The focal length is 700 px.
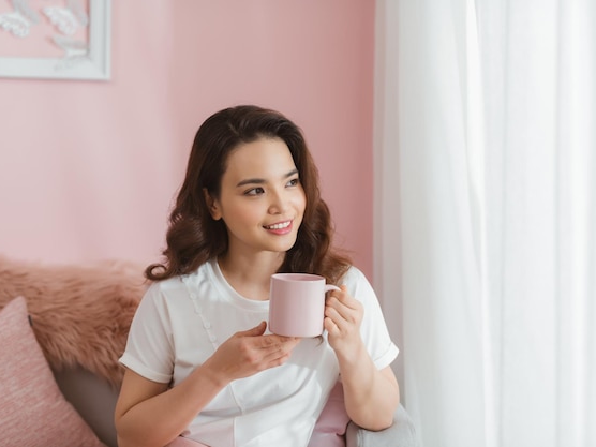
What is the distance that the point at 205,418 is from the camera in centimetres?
137

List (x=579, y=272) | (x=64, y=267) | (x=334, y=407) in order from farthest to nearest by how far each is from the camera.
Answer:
1. (x=64, y=267)
2. (x=334, y=407)
3. (x=579, y=272)

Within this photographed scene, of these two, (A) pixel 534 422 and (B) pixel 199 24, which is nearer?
(A) pixel 534 422

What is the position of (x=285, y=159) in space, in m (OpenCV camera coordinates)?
(-0.02, -0.12, 1.32)

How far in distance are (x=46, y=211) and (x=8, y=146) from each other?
0.73 ft

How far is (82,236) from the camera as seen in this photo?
82.4 inches

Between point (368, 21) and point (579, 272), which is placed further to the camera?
point (368, 21)

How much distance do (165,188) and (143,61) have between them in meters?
0.38

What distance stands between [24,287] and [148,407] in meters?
0.76

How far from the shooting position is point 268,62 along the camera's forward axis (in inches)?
82.5

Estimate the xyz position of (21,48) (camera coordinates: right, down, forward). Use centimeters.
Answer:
(-80, -51, 203)

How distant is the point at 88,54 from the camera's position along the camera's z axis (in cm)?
204

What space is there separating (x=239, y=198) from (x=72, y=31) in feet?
3.44

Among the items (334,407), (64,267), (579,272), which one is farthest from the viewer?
(64,267)

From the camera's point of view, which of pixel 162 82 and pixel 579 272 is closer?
pixel 579 272

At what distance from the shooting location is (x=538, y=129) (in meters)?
1.24

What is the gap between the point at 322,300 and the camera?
112cm

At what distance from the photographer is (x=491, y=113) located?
1354mm

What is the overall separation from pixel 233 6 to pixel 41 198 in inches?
31.6

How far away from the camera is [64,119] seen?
2071 mm

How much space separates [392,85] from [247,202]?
0.71 metres

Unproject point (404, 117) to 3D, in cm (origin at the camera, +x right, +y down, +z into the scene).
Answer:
(26, -26, 171)

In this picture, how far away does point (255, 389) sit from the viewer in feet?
4.48
